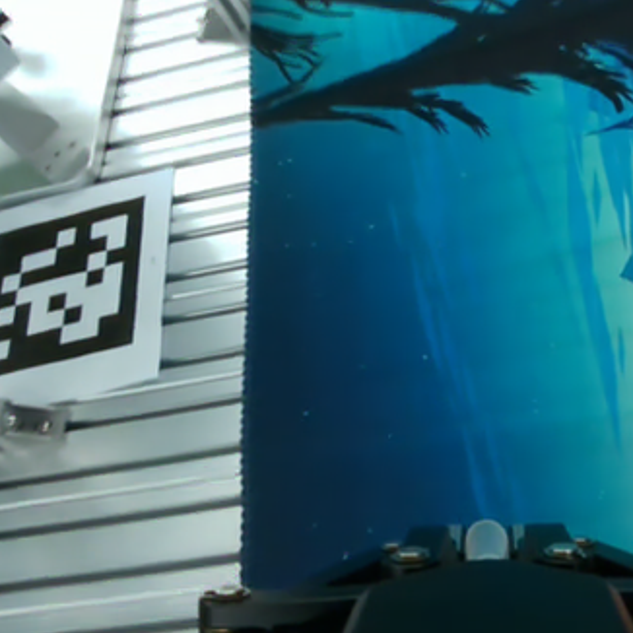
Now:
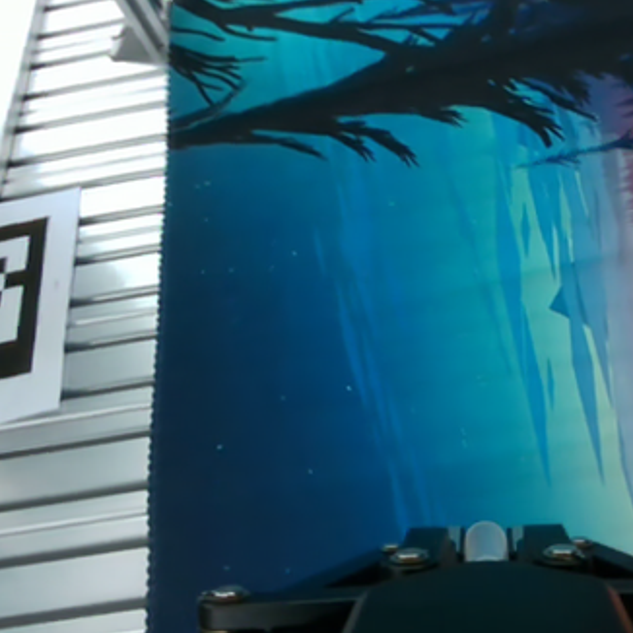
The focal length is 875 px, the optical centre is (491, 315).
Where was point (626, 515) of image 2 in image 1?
out of view
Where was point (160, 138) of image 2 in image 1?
[245, 117]
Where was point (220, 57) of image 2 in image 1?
[299, 34]
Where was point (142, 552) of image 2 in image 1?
[237, 510]
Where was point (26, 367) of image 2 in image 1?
[127, 339]
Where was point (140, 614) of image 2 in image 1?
[235, 567]
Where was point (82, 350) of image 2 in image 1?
[179, 322]
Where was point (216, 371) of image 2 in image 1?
[300, 341]
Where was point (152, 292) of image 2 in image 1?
[242, 266]
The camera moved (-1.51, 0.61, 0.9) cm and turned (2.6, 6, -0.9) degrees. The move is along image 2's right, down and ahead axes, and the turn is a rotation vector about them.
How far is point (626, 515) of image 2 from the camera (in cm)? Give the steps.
Match in image 1: out of view, so can't triangulate
Depth by eye ≈ 54.7 cm
